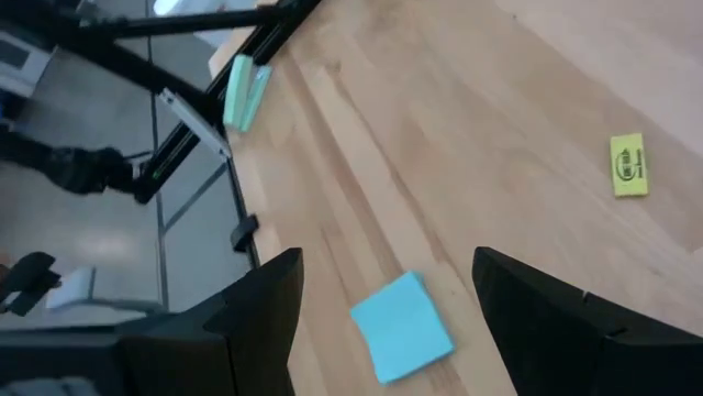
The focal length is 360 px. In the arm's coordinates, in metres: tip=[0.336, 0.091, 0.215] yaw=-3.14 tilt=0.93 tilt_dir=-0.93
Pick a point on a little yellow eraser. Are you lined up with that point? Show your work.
Little yellow eraser: pixel (628, 165)
Where the gripper would land if lowered straight down: (547, 301)
Offset right in the picture ≈ 0.070 m
Offset up in the picture ≈ 0.094 m
Picture right, in the arm's axes = (cos(yaw), sin(yaw)) = (cos(-3.14), sin(-3.14)) = (-1.000, -0.002)
Picture up, in the arm's axes = (-sin(yaw), cos(yaw)) = (0.002, -1.000)
Move = offset right · picture right + offset up · picture up = 0.070 · (-1.000, -0.002) + 0.094 · (0.002, -1.000) = (-0.070, -0.094) m
Target = tip + move = (0.336, 0.091) + (-0.070, -0.094) = (0.266, -0.003) m
Distance to move = √((-0.070)² + (-0.094)²) = 0.117 m
Lined up (within 0.02 m)? 0.117 ≥ 0.02, so no
